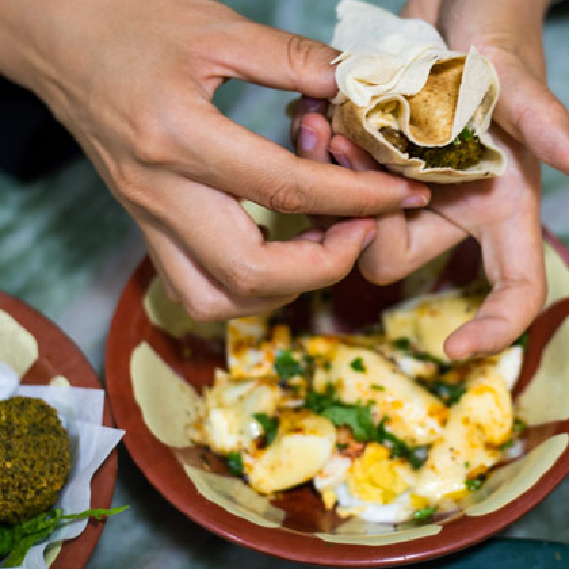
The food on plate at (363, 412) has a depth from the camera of 47.7cm.
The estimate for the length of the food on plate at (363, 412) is 12.2cm.
